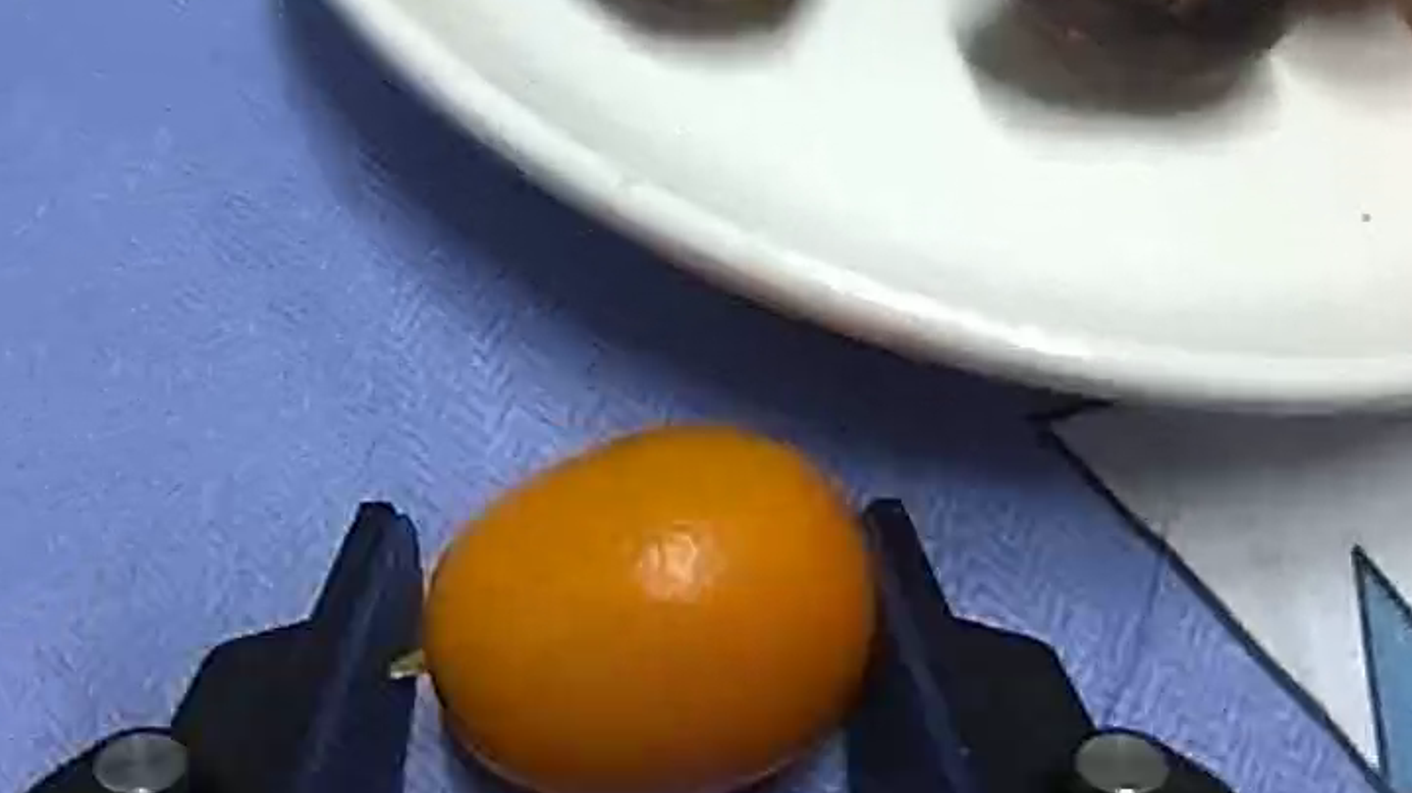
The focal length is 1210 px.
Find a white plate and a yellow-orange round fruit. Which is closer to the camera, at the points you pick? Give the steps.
White plate: pixel (1356, 230), depth ≈ 13.6 cm
Yellow-orange round fruit: pixel (647, 629), depth ≈ 9.1 cm
Comparison: 9.1 < 13.6
Closer to the camera: yellow-orange round fruit
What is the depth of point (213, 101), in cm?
16.6
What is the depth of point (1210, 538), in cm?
12.3
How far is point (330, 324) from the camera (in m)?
0.144
